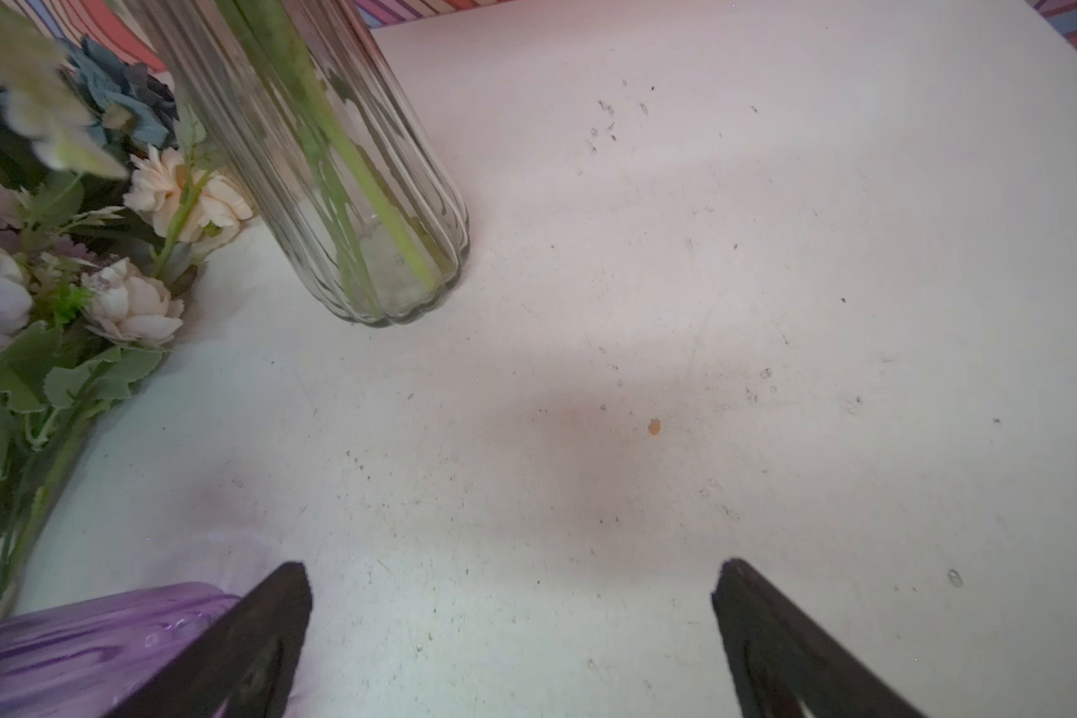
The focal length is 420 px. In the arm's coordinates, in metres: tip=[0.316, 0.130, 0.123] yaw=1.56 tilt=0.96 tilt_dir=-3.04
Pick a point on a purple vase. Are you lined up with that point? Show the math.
Purple vase: at (52, 665)
Where the gripper would land if lowered vertically: (545, 581)
Error right in the image ≈ -0.139 m
Error up in the image ≈ -0.020 m
Image right, in the arm's axes = (cos(yaw), sin(yaw)) = (cos(1.56), sin(1.56)) = (0.011, 1.000)
Image up, in the arm's axes = (-sin(yaw), cos(yaw)) = (-1.000, 0.011)
Move = error right × image right + error up × image up = -0.139 × (0.011, 1.000) + (-0.020) × (-1.000, 0.011) = (0.018, -0.139) m
Target = tip + move = (0.316, 0.130) + (0.018, -0.139) = (0.334, -0.009) m
Length of the move = √(0.018² + (-0.139)²) = 0.140 m
Lined up (within 0.02 m)? 0.140 ≥ 0.02, so no
